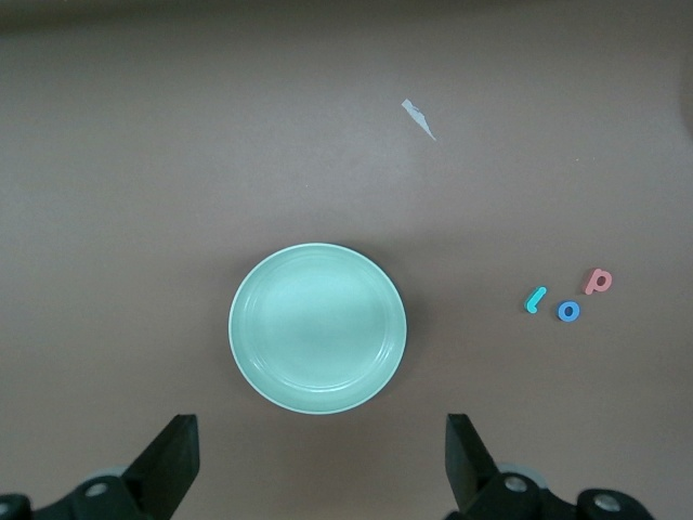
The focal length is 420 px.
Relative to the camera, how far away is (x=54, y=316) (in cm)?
48.8

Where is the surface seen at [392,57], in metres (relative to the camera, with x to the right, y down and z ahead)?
(0.046, -0.221, 0.447)

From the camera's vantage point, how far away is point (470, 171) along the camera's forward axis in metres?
0.466

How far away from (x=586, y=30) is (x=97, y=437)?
0.731 meters

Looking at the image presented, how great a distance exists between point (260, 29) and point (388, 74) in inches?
5.64

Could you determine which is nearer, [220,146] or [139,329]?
[220,146]

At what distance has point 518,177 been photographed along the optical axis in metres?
0.467

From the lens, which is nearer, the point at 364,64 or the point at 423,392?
the point at 364,64

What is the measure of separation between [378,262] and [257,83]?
0.236 metres

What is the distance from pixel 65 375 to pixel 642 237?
2.293 ft

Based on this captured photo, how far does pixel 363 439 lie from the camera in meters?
0.515

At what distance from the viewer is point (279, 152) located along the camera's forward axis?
46.1 centimetres

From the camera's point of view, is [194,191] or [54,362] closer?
[194,191]

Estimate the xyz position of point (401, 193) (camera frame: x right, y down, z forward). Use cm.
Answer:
(5.7, -8.0, 46.9)

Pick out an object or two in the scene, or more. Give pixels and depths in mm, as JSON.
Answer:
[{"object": "empty green plate", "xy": [317, 326], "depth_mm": 488}]

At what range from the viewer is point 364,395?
0.482 meters

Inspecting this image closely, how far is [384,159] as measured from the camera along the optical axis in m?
0.463

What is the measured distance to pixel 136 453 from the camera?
20.30 inches
